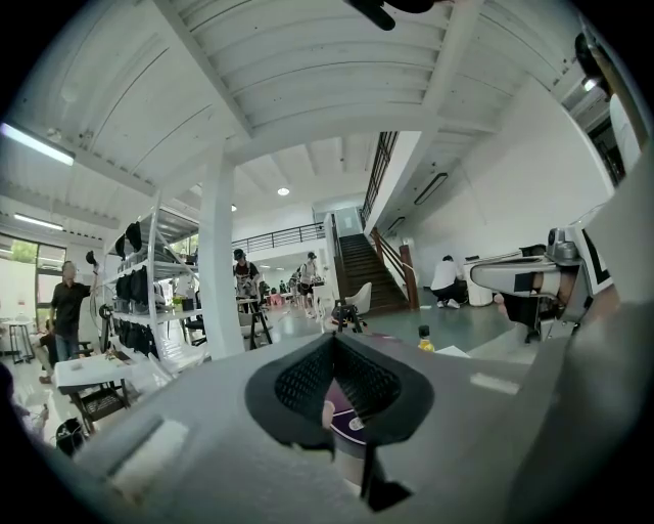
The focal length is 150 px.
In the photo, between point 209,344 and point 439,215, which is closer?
point 209,344

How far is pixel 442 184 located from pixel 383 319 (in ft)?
10.089

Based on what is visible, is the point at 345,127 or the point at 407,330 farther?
the point at 407,330

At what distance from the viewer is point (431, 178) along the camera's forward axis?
2.672m

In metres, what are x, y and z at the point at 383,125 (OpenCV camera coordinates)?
(0.572, -1.385, 1.273)

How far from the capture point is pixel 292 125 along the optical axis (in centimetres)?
124.8

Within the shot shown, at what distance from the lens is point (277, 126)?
1.269m

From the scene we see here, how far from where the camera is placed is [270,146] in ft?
4.521

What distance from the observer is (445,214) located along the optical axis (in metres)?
2.880

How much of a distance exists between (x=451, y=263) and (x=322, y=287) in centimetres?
255.3

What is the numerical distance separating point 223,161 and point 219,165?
79mm

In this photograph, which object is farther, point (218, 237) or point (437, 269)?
point (437, 269)

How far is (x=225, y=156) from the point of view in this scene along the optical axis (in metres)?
1.315

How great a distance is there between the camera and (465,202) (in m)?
2.216

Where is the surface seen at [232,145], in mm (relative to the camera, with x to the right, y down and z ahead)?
(-1063, -1226, 1308)

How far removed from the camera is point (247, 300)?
227.9 centimetres

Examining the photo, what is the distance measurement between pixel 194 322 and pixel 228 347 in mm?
1850
